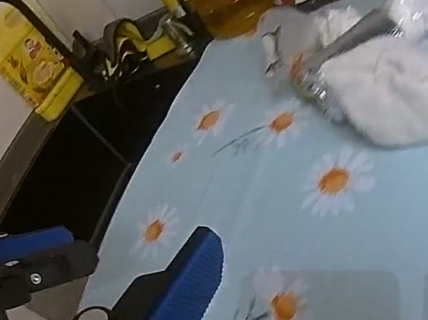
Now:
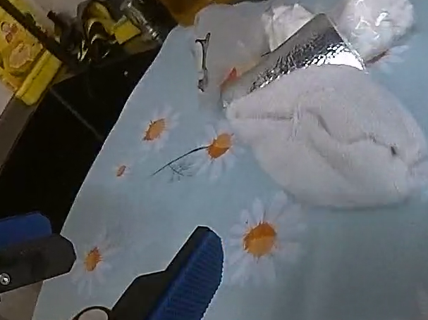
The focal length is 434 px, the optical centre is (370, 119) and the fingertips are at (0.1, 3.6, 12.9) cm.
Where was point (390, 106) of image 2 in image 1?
out of view
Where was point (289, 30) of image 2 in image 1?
[344, 26]
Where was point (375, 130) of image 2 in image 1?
out of view
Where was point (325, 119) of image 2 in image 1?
[403, 66]
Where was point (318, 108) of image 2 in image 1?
[397, 59]
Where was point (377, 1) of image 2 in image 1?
[414, 2]
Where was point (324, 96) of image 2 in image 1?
[400, 51]
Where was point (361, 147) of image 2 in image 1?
out of view
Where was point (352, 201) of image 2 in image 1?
[416, 135]
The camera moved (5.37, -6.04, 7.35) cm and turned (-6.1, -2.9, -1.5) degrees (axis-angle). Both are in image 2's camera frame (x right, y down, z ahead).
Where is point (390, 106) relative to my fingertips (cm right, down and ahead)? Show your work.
In image 1: out of view, so can't triangulate
Depth by eye ≈ 20.3 cm
Right of the camera = (x - centre x) × depth / focal length = (390 - 370) × 20.3 / 434 = 0.9 cm
Down from the camera = (y - centre y) × depth / focal length = (106 - 119) × 20.3 / 434 = -0.6 cm
From the fingertips = (right, down, depth) - fingertips = (0.9, -0.6, 20.3) - (0.1, 3.6, 12.9) = (0.8, -4.2, 7.4) cm
Between the fingers? no
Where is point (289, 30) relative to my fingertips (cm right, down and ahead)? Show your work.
In image 1: (344, 26)
Lens distortion: small
Corrected for the turn = (344, 26) rotated by (6.1, 2.9, 1.5) degrees = (369, -24)
Parallax in x = 369 - 289 = 80 px
Pixels from centre = 369 - 370 = -1 px
Depth = (focal length × move right - pixels from centre × move ahead) / parallax = (434 × 5.37 - (-1) × 7.35) / 80 = (2330.58 - (-7.35)) / 80 = 2337.93 / 80 = 29.2 cm
Right of the camera ≈ -5.6 cm
Down from the camera ≈ -6.2 cm
From the fingertips = (right, down, depth) - fingertips = (-5.6, -6.2, 29.2) - (0.1, 3.6, 12.9) = (-5.7, -9.8, 16.3) cm
Between the fingers? no
